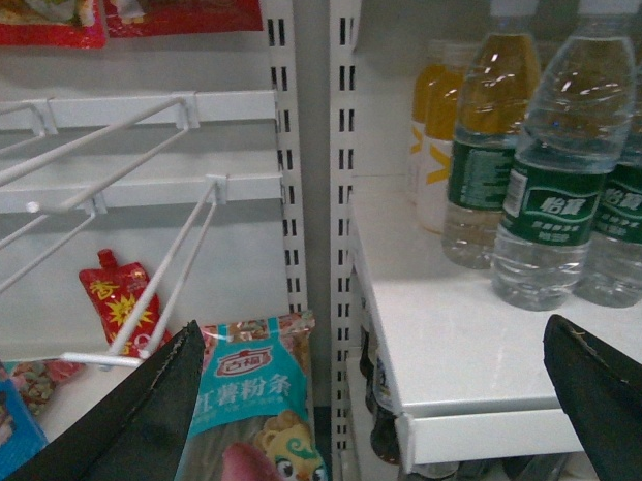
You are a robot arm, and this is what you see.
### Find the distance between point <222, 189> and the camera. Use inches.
19.9in.

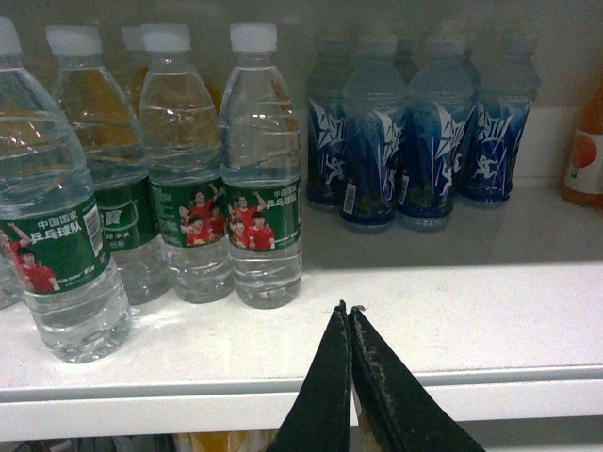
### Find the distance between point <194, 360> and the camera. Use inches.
11.2in.

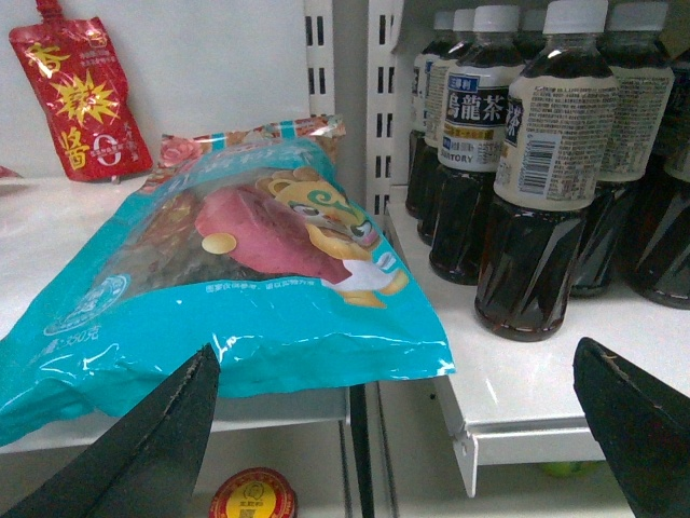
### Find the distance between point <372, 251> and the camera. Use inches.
10.3in.

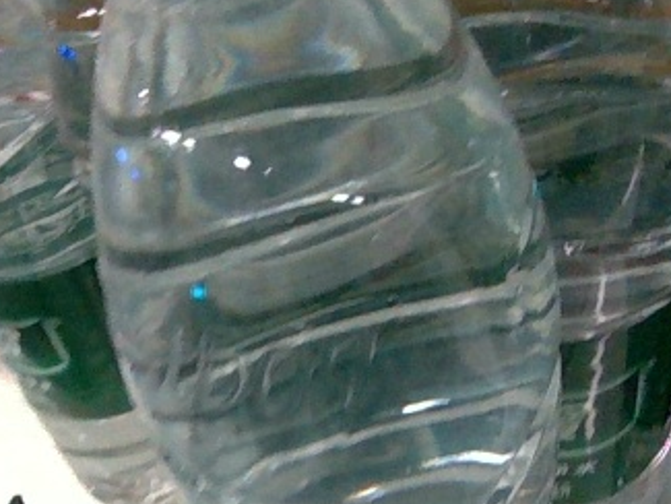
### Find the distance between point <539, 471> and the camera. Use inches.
4.7in.

